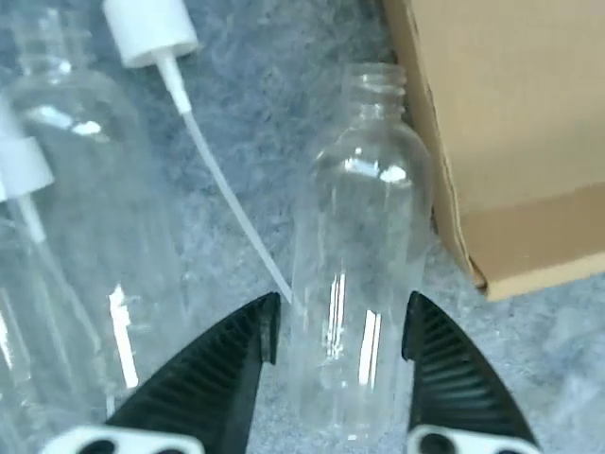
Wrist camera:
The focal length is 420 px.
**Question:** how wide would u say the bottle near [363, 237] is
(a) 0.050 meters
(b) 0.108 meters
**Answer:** (a)

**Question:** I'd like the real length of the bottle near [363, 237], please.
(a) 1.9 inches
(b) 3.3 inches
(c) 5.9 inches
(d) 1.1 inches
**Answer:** (c)

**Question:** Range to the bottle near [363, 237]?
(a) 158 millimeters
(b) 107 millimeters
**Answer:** (a)

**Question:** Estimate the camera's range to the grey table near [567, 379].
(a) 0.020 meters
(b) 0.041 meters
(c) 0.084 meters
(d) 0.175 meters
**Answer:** (d)

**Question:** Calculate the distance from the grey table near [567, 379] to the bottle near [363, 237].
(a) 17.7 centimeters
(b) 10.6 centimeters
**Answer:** (b)

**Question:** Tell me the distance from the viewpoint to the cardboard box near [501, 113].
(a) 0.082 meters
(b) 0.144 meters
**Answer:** (b)

